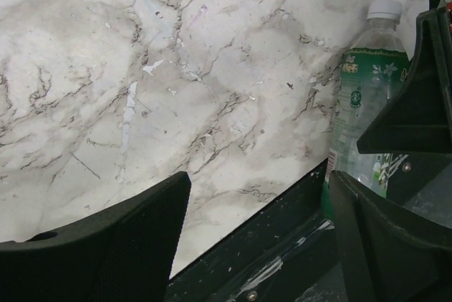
**Report fingertip-to-white cap @ (x=385, y=8) range. [centimeters] Roughly is fine. Leave out the unit.**
24

